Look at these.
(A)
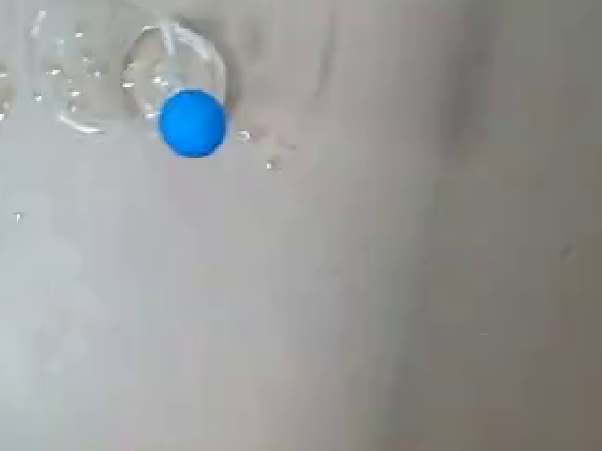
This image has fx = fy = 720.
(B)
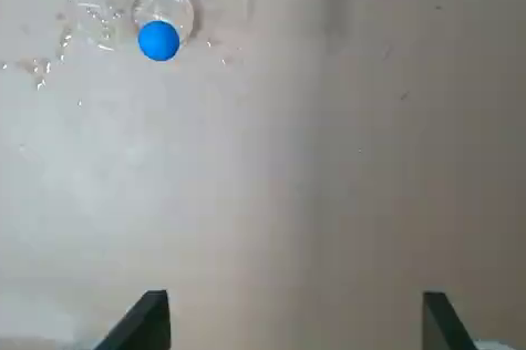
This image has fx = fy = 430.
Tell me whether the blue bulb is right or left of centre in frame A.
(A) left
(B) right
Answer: A
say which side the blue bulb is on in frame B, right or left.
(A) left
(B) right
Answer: A
